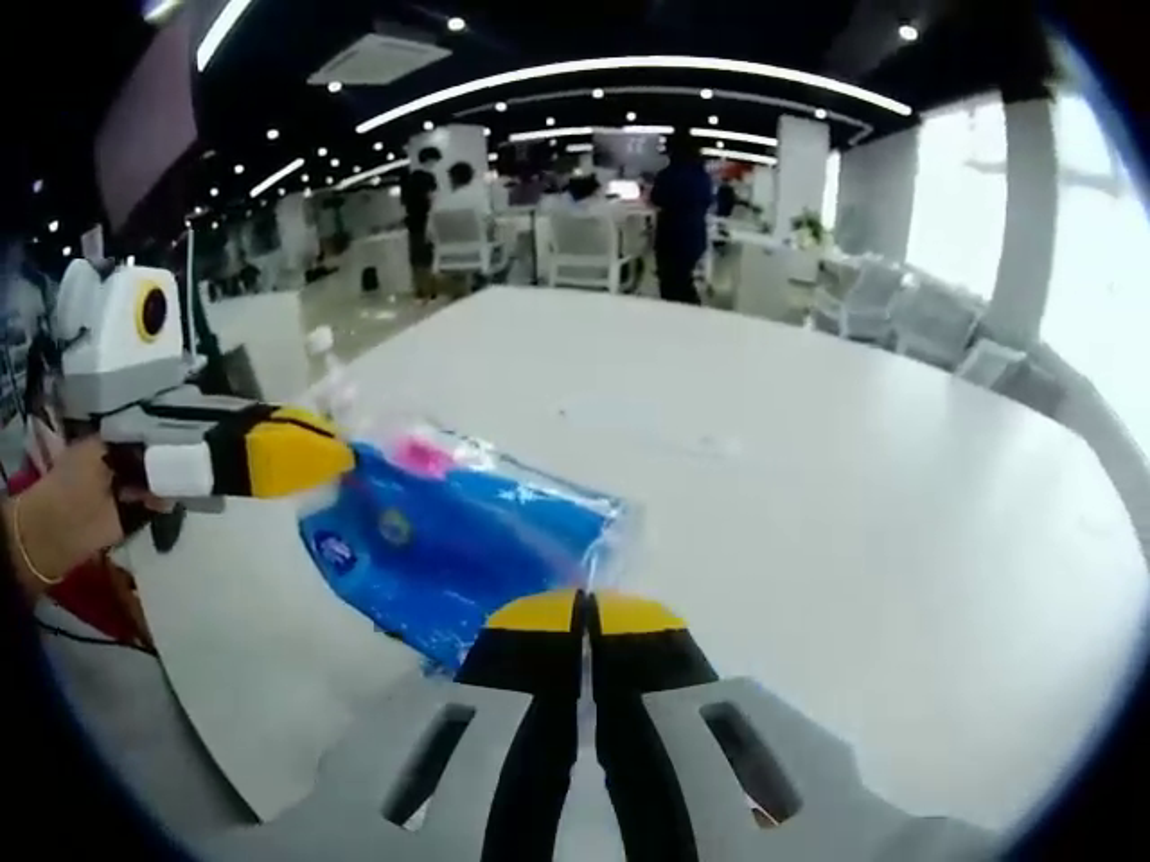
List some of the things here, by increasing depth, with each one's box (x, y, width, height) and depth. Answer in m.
1. white office chair: [812, 260, 92, 81]; 1.747 m
2. white office chair: [548, 210, 88, 83]; 2.293 m
3. green potted plant: [791, 208, 37, 40]; 2.357 m
4. white desk: [728, 223, 95, 61]; 2.391 m
5. white office chair: [429, 208, 80, 69]; 2.518 m
6. computer monitor: [607, 180, 34, 21]; 2.751 m
7. white desk: [345, 228, 66, 67]; 3.602 m

